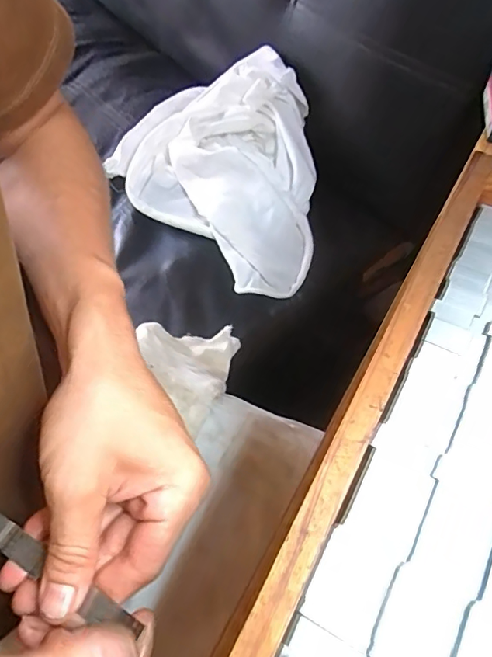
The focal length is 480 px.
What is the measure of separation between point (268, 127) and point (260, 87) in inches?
2.55

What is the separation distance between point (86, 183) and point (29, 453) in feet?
0.611

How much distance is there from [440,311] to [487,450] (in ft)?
0.219

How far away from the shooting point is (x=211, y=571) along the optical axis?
16.50 inches

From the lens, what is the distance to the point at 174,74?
3.562 ft

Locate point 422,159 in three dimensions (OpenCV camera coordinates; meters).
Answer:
(0.275, -0.263, 0.750)

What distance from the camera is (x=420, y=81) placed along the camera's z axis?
2.229 feet

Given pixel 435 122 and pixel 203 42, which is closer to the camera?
pixel 435 122

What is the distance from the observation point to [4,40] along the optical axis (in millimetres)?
274

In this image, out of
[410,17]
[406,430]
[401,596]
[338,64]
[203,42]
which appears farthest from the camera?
[203,42]

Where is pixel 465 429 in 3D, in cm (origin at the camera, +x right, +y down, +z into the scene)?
(9.0, 4.1, 19.8)

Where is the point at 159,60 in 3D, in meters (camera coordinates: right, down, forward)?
(-0.201, -0.624, 1.122)

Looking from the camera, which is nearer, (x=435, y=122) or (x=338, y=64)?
(x=435, y=122)

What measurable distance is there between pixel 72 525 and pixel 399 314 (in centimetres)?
17.3

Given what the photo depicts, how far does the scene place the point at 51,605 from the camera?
219 millimetres

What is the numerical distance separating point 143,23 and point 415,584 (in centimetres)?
134.6

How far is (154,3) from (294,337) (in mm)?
905

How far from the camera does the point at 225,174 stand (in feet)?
2.472

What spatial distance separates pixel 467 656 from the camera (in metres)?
0.158

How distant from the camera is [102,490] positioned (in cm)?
22.4

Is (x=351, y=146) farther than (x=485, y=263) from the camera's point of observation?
Yes

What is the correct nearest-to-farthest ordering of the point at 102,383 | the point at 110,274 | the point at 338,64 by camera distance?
the point at 102,383 → the point at 110,274 → the point at 338,64

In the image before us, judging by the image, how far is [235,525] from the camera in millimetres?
439
